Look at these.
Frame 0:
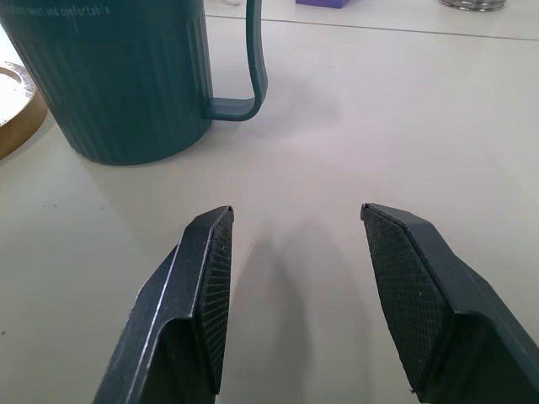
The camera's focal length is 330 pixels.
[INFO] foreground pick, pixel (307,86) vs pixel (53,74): pixel (53,74)
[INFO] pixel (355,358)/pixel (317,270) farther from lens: pixel (317,270)
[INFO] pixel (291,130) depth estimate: 18.2 centimeters
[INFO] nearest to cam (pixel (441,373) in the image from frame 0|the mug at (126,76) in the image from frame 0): pixel (441,373) in the image from frame 0
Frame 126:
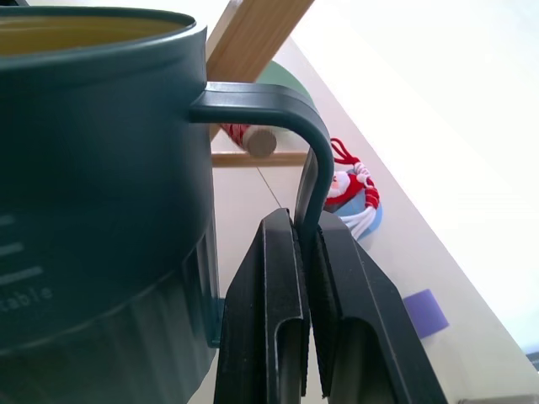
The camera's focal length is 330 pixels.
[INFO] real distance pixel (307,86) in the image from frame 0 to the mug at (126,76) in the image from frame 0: 12.0 centimeters
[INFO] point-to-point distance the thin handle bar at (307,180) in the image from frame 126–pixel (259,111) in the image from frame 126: 1.9 centimeters
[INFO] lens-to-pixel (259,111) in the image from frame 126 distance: 6.5 centimeters
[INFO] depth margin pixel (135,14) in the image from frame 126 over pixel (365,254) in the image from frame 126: 3.4 centimeters
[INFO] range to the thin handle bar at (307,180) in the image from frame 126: 7.3 centimeters
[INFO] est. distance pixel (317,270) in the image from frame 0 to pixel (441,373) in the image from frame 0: 6.1 centimeters
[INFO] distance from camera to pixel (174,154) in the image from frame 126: 6.9 centimeters
